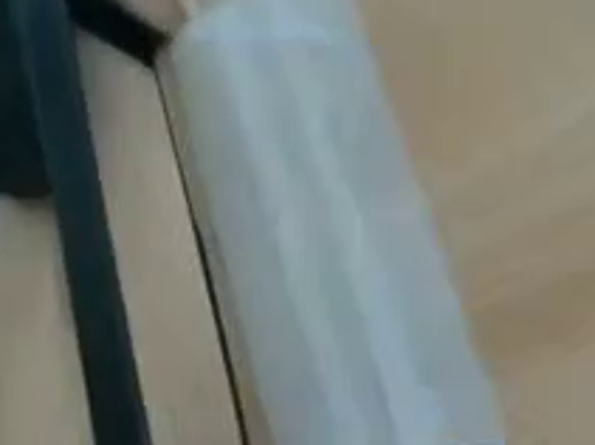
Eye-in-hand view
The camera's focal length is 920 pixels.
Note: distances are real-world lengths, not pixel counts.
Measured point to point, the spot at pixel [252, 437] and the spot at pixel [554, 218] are 68mm apart.
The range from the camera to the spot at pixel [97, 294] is 155mm.
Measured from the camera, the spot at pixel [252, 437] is 169mm away.
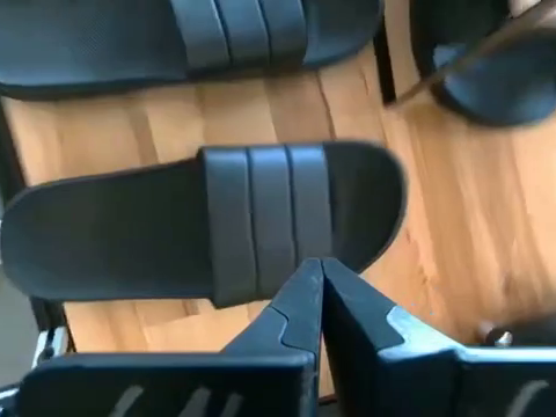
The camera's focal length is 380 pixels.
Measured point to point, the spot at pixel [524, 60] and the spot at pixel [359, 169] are 146mm apart.
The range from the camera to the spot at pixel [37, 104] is 274mm.
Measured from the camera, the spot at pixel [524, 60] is 266mm away.
